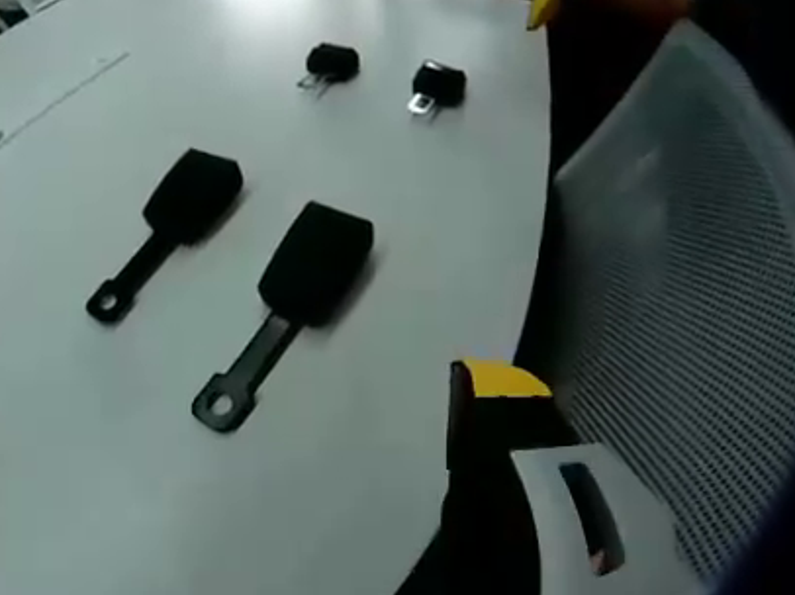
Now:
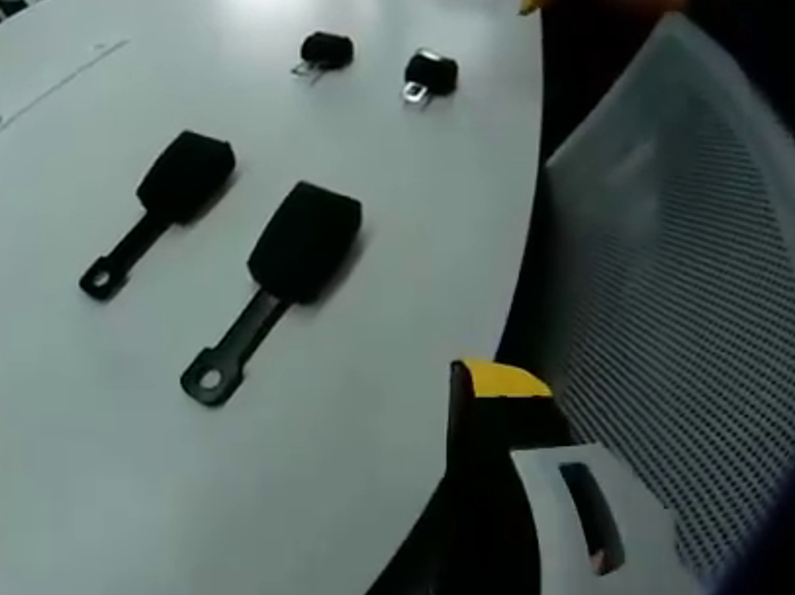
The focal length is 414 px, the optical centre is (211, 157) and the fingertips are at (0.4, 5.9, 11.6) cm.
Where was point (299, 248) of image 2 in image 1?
[310, 270]
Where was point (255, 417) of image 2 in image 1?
[265, 442]
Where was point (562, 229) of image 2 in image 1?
[573, 243]
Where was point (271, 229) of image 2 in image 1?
[281, 252]
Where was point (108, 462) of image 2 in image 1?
[118, 486]
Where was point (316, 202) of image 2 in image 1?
[326, 223]
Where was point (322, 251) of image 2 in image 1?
[333, 273]
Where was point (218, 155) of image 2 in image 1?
[225, 174]
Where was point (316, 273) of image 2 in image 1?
[327, 295]
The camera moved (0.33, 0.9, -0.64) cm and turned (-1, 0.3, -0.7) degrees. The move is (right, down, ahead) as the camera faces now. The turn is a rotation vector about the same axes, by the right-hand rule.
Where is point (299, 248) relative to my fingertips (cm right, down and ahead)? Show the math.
In image 1: (310, 270)
Lens distortion: too large to triangulate
Depth ~ 23.9 cm
Right of the camera ~ 5.3 cm
Down from the camera ~ 5.4 cm
From the fingertips = (right, down, depth) - fingertips = (5.3, 5.4, 23.9) - (0.4, 5.9, 11.6) = (4.9, -0.5, 12.3) cm
Is that point where the fingertips would close? no
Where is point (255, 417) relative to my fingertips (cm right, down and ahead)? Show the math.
In image 1: (265, 442)
Lens distortion: too large to triangulate
Depth ~ 19.1 cm
Right of the camera ~ 2.4 cm
Down from the camera ~ 14.1 cm
From the fingertips = (right, down, depth) - fingertips = (2.4, 14.1, 19.1) - (0.4, 5.9, 11.6) = (2.0, 8.2, 7.5) cm
Is that point where the fingertips would close? no
